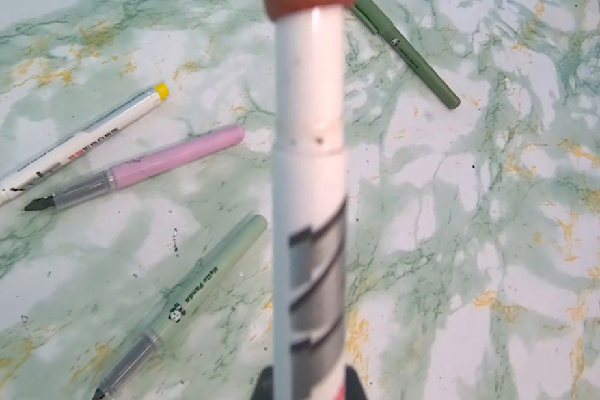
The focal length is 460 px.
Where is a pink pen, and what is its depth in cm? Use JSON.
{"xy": [170, 158], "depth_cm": 26.4}
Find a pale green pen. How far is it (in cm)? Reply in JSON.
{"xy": [211, 271], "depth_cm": 24.2}
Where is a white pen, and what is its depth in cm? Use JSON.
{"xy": [143, 103], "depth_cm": 27.2}
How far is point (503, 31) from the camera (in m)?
0.438
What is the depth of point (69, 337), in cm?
21.4
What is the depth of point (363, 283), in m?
0.274
